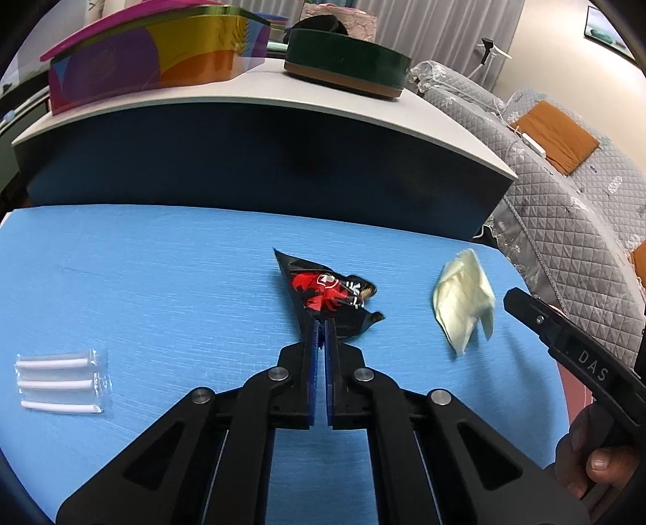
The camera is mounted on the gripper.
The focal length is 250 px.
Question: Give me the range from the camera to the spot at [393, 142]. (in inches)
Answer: 6.6 in.

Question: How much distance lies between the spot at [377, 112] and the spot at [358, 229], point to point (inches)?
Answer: 4.1 in.

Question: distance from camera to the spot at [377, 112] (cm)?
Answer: 16.7 cm.

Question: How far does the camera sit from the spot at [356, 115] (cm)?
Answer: 15.1 cm.

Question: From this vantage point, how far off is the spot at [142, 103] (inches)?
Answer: 4.6 in.

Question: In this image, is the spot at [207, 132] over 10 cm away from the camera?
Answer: Yes.

